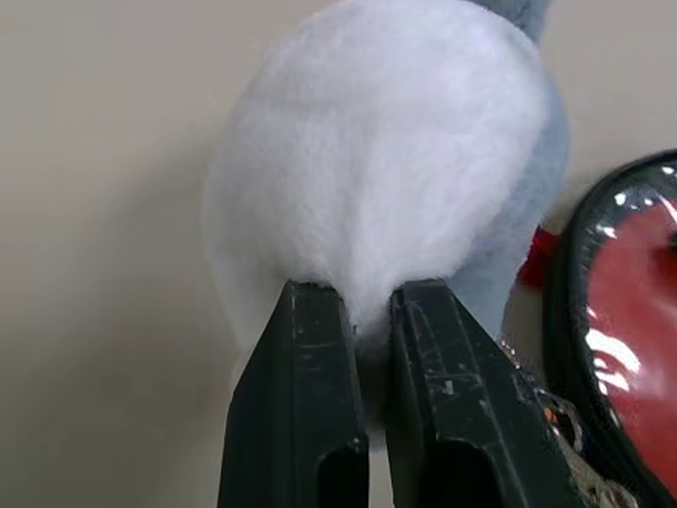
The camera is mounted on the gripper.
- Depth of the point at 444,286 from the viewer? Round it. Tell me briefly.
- Looks like 9 cm.
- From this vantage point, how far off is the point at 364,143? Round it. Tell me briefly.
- Approximately 9 cm.
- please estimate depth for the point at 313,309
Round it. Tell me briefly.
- Roughly 8 cm.
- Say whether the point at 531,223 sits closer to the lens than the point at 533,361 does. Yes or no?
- yes
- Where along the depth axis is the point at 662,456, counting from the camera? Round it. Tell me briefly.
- That's 16 cm.
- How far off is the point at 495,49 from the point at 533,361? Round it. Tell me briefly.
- Looks like 11 cm.
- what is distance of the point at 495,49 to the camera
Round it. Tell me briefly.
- 10 cm or so.
